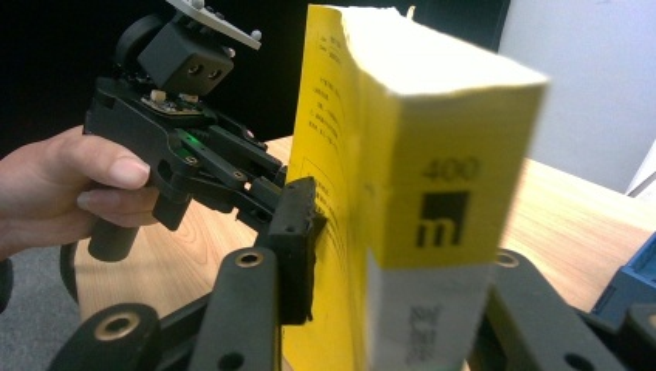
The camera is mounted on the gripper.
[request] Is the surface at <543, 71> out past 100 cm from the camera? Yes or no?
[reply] Yes.
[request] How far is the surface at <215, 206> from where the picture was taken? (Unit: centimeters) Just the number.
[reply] 16.2
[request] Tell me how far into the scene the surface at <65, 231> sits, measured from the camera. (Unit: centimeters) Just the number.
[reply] 20.4
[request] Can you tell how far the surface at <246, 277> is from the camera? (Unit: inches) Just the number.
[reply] 2.5
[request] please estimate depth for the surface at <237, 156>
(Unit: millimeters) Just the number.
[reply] 207
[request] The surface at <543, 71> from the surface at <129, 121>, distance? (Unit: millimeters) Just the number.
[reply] 1977
